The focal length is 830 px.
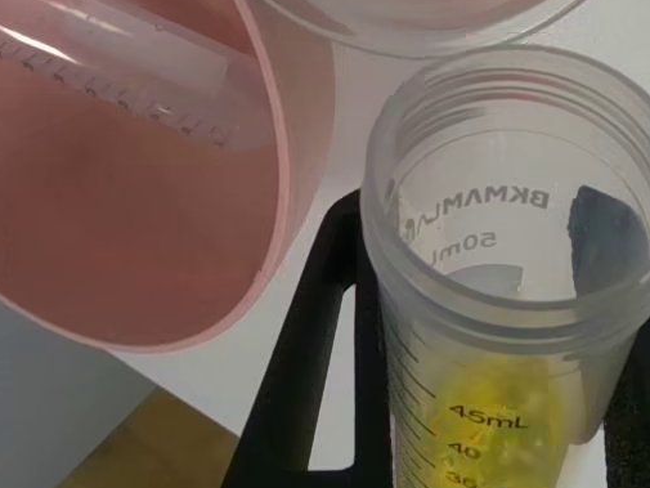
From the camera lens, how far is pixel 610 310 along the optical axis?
0.274 feet

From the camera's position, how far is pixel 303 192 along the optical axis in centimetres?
20.5

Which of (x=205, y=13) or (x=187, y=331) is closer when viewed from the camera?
(x=187, y=331)

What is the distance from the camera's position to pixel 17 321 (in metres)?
0.562

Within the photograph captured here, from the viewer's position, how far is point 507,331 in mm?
85

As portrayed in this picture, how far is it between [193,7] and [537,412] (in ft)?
0.652

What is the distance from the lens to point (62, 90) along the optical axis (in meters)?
0.285

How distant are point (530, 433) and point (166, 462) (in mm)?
1867

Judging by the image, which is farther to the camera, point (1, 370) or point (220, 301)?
point (1, 370)

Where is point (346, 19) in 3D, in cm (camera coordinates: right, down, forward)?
(0.4, -3.5, 13.0)

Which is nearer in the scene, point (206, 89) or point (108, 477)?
point (206, 89)

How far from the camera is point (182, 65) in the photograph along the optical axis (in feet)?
0.796

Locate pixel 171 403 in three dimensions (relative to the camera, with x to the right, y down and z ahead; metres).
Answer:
(-0.308, 0.328, 1.753)

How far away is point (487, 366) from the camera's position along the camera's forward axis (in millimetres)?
91

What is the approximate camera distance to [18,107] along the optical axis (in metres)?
0.280

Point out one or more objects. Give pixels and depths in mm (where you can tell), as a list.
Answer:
- pink bowl [27, 210]: 277 mm
- clear empty tube [77, 36]

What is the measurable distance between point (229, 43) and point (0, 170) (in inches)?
3.36

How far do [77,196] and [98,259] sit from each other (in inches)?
0.99
